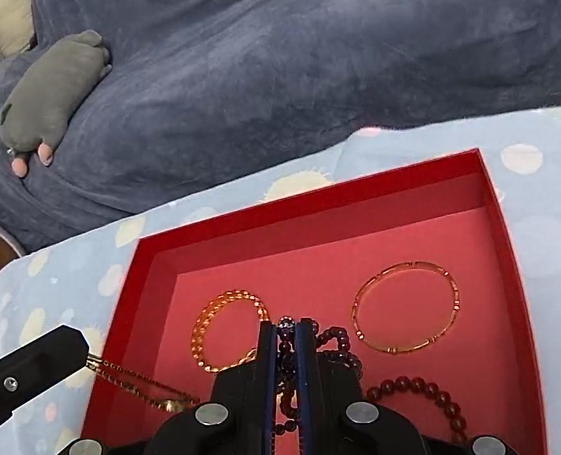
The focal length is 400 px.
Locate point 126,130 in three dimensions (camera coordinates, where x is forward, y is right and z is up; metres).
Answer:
(0.830, -0.336, 0.212)

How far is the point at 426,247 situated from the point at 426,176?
0.143ft

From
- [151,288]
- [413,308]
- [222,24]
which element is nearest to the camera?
[413,308]

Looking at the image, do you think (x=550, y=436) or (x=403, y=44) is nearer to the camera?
(x=550, y=436)

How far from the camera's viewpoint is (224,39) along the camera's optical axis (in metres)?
0.797

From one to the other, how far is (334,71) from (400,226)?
493mm

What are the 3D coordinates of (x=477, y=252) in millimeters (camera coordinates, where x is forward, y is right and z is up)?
(210, 111, -14)

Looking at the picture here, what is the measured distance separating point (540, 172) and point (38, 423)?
455mm

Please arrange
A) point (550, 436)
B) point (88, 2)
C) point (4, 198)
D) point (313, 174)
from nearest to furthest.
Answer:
point (550, 436) → point (313, 174) → point (4, 198) → point (88, 2)

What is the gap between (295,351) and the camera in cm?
10.8

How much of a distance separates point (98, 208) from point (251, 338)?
823 mm

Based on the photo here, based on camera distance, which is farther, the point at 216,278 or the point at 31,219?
the point at 31,219

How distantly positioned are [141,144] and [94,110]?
23.4cm

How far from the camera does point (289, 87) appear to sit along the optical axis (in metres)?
0.691

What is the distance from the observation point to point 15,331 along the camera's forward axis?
414 mm

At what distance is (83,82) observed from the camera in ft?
3.355

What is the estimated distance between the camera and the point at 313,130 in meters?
0.741

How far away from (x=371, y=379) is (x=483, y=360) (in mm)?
59

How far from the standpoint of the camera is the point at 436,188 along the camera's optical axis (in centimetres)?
21.9

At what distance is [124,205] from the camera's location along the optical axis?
3.021 ft

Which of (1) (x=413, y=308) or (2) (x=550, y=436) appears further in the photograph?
(1) (x=413, y=308)

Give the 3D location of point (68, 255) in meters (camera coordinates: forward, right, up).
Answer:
(0.454, -0.262, -0.033)

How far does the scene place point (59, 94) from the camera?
96.1 cm
